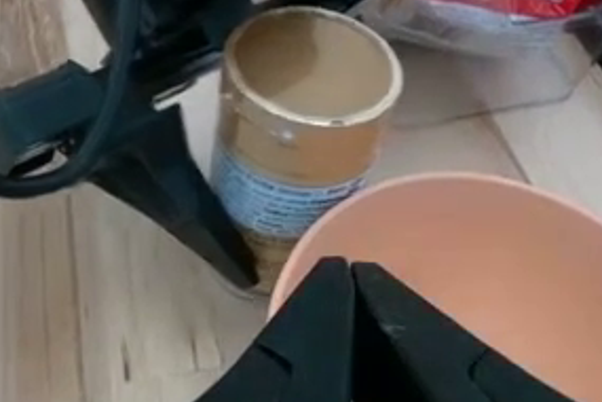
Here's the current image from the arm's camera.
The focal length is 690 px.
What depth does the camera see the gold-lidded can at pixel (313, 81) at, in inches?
It's about 10 inches away.
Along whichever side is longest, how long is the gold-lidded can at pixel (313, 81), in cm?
Best guess, 9 centimeters.
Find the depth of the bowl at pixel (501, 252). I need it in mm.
It's 262 millimeters away.
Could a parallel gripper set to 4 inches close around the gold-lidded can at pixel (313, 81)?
Yes
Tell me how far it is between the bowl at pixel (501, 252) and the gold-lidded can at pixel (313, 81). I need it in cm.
They're about 10 centimeters apart.
